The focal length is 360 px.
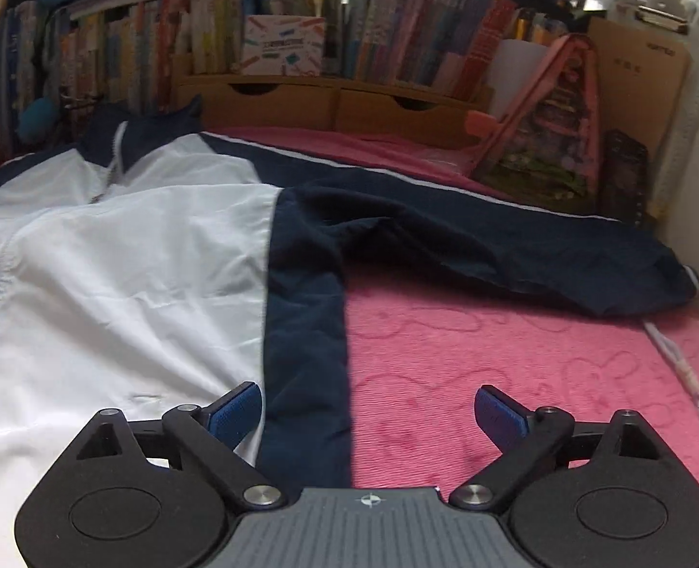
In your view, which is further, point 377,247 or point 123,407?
point 377,247

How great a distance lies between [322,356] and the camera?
0.161m

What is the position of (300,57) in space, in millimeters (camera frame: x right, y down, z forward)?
(-72, -321, 442)

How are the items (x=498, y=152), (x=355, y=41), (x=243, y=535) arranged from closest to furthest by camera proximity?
(x=243, y=535), (x=498, y=152), (x=355, y=41)

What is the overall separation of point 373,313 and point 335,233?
53mm

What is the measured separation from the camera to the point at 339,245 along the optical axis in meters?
0.218

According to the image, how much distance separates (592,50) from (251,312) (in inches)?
17.49

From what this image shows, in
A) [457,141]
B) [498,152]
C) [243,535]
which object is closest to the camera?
[243,535]

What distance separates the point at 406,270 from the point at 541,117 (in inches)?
11.77

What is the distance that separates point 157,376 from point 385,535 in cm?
13.7

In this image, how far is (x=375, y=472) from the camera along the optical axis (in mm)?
140

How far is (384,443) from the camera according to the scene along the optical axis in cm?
15.2

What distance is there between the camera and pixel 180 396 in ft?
0.462

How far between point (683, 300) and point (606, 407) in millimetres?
217

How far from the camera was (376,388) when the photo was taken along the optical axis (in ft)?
0.578

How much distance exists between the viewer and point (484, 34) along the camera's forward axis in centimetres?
46.2

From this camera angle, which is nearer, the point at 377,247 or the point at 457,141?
the point at 377,247

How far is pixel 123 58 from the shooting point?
0.411 metres

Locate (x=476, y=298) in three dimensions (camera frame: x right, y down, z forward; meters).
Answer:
(0.088, 0.010, 0.243)

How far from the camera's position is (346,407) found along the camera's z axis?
0.470 ft

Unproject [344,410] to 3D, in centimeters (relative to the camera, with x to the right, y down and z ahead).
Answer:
(-0.2, 5.1, 14.2)

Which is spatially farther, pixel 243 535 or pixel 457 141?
pixel 457 141

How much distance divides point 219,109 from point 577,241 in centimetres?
49.0
